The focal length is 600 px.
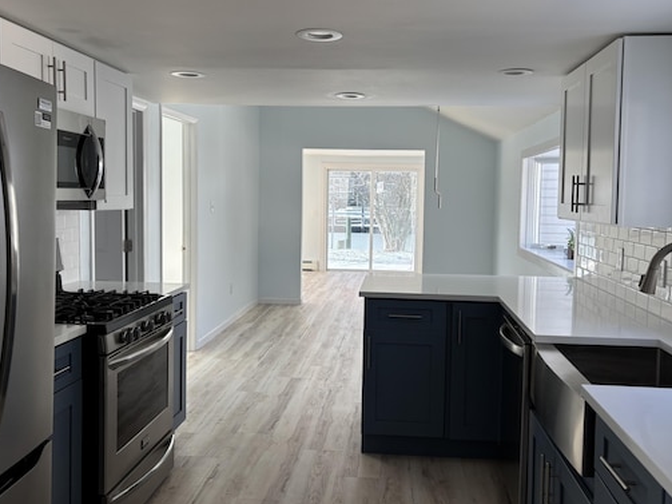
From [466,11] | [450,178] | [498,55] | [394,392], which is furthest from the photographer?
[450,178]

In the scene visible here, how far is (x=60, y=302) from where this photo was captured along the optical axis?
2.74 metres

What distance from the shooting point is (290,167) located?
793 centimetres

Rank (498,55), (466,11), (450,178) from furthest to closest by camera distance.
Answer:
(450,178), (498,55), (466,11)

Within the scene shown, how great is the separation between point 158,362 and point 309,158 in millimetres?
8880

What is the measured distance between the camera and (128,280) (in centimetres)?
455

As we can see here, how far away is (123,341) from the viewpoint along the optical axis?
98.3 inches

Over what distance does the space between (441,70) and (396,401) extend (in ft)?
5.92

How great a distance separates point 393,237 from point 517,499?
8940 mm

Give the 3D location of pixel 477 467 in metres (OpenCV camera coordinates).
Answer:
(0.77, 1.16, 3.28)

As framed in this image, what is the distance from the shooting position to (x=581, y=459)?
1.74m

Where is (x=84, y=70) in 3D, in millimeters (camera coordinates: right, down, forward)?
(-1219, -883, 2933)

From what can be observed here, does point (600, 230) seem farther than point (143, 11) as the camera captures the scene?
Yes

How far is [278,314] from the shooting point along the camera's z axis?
288 inches

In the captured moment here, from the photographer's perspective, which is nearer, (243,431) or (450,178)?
(243,431)

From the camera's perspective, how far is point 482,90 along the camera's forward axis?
12.2 ft

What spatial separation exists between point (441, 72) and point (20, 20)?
199 centimetres

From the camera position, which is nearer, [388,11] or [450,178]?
[388,11]

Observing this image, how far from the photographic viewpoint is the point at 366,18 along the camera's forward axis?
2.24m

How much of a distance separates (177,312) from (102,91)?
121cm

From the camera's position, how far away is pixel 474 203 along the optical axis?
7892 millimetres

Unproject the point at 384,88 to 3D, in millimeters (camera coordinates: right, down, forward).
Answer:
(302, -1021, 3731)

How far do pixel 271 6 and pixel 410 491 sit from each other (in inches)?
90.9
